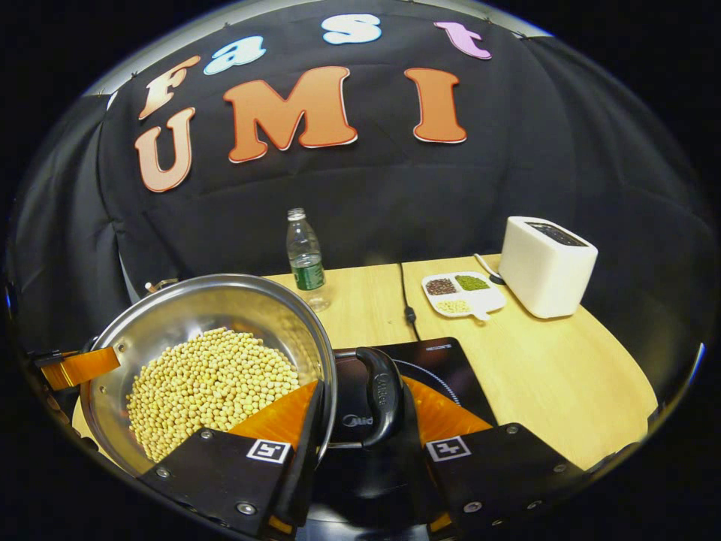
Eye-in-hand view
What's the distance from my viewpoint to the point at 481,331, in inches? 14.5 in
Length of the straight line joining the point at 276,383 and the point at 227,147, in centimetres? 68.5 cm
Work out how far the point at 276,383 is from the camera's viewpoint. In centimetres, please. 18.0 cm
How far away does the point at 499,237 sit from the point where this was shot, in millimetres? 690 mm
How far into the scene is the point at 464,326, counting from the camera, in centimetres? 39.0 cm
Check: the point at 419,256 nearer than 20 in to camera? Nope
